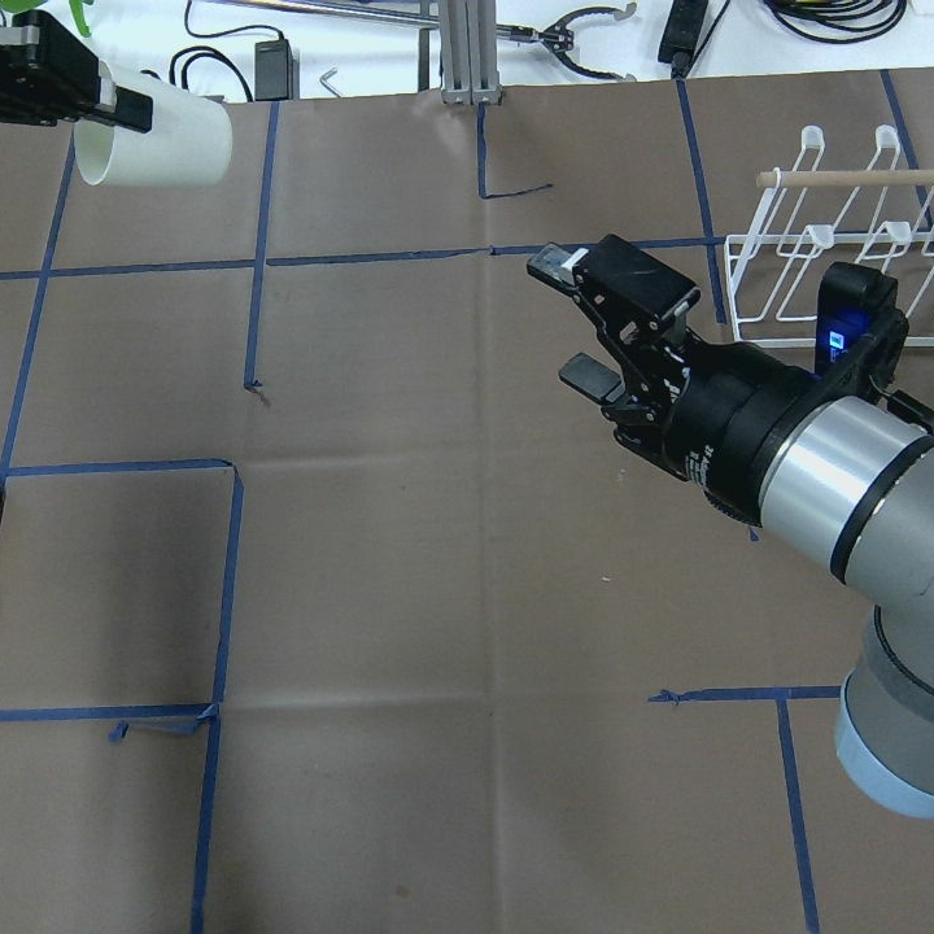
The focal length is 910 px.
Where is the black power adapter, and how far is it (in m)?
(274, 64), 1.214 m
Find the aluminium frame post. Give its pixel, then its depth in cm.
(468, 70), 102.6 cm
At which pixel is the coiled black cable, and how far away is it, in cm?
(826, 21), 120.8 cm
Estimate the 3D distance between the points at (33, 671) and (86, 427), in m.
0.25
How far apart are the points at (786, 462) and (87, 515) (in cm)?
70.1
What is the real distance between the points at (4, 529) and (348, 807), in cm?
43.0
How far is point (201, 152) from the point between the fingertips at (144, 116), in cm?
4.2
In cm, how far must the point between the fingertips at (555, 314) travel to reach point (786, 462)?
18.2
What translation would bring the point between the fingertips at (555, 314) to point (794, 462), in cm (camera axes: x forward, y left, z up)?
-13.5, -9.2, -8.8
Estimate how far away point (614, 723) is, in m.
0.77
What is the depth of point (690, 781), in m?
0.75
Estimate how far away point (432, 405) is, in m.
0.91
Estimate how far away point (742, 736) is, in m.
0.77
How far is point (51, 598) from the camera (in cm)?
84.8
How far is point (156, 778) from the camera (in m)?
0.77
